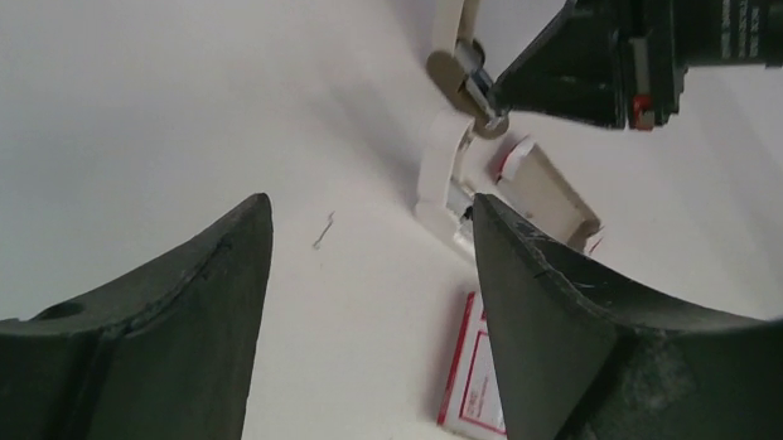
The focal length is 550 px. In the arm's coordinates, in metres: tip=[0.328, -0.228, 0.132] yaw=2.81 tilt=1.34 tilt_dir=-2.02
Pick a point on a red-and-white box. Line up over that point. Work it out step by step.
Red-and-white box: at (470, 414)
Where the gripper would land: (263, 282)
Gap right in the picture ≈ 0.099 m
Gap up in the picture ≈ -0.057 m
Picture right, in the arm's axes = (cos(yaw), sin(yaw)) = (cos(2.81), sin(2.81)) = (-0.946, 0.326)
Picture up, in the arm's axes = (-sin(yaw), cos(yaw)) = (-0.326, -0.946)
Move = gap right × picture right + gap up × picture up = 0.099 × (-0.946, 0.326) + (-0.057) × (-0.326, -0.946) = (-0.075, 0.086) m
New position = tip + move = (0.328, -0.228) + (-0.075, 0.086) = (0.253, -0.142) m
Length of the move = √((-0.075)² + 0.086²) = 0.114 m
Lined up to begin with (within 0.02 m)? 0.114 ≥ 0.02, so no
